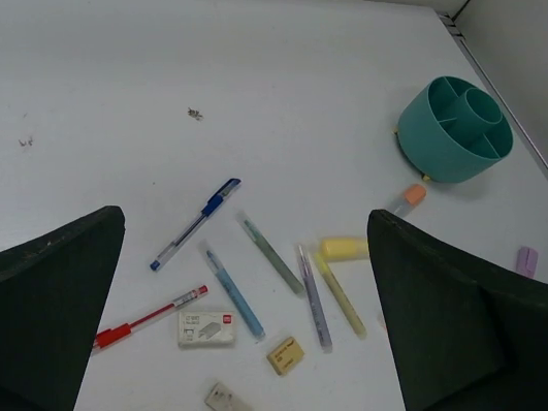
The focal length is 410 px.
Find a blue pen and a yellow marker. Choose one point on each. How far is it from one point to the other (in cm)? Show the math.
Blue pen: pixel (217, 199), depth ≈ 47.0 cm
Yellow marker: pixel (350, 313), depth ≈ 45.7 cm
Offset in the image plane ≈ 19.9 cm
Depth offset = 47.0 − 45.7 = 1.3 cm
Total distance = √(offset in the image plane² + depth offset²) = √(19.9² + 1.3²) = 19.9 cm
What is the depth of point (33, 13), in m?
0.526
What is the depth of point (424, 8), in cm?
87.4
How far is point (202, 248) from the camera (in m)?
0.443
